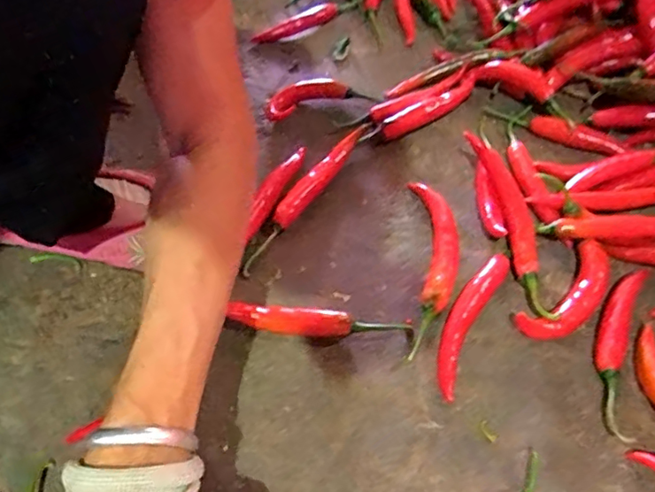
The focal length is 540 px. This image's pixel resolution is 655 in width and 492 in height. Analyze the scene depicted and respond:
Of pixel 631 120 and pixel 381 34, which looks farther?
pixel 381 34

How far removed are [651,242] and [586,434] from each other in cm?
16.1

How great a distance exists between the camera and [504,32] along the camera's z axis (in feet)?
1.886

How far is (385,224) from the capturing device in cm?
48.3

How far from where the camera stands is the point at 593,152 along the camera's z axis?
50.5cm

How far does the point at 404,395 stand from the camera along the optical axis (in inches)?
15.40

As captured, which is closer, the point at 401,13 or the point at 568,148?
the point at 568,148

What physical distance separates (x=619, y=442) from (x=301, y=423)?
0.212 meters

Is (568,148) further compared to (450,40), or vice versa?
(450,40)

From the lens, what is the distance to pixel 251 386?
1.325 feet

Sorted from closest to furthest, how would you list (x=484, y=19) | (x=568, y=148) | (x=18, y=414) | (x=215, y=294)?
(x=215, y=294)
(x=18, y=414)
(x=568, y=148)
(x=484, y=19)

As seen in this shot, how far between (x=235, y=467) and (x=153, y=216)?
0.581 feet

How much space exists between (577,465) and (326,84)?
427 millimetres

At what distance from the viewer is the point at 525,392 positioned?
0.382 metres

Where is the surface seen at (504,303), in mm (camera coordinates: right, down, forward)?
(138, 45, 424)

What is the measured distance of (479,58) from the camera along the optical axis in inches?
22.69

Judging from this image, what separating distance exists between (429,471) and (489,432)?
4.9 cm

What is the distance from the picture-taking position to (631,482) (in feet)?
1.145

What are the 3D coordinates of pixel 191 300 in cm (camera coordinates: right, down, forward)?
(-7.8, 3.1, 31.1)

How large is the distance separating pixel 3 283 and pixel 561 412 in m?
0.458

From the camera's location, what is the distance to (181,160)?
34.1cm

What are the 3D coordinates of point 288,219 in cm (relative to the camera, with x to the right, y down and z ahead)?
(-3.4, -2.3, 47.4)

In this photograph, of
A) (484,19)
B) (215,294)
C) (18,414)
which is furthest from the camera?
(484,19)
